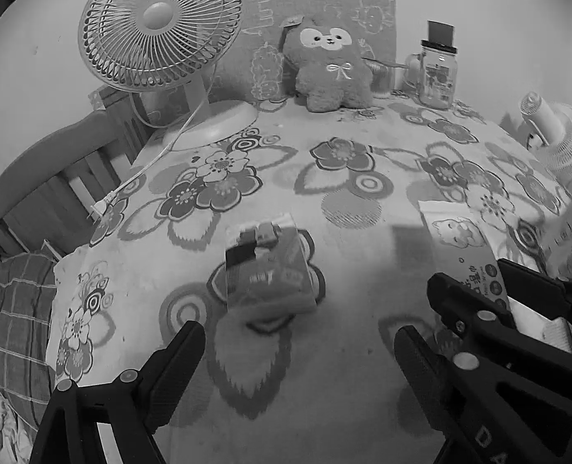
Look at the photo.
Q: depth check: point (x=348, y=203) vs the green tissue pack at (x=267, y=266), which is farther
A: point (x=348, y=203)
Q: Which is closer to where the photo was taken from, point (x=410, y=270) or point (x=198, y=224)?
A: point (x=410, y=270)
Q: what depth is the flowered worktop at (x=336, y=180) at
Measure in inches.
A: 9.9
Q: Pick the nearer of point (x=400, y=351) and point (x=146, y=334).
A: point (x=400, y=351)
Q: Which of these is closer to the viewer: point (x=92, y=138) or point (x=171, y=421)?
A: point (x=171, y=421)
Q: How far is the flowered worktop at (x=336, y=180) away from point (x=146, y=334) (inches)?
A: 8.7
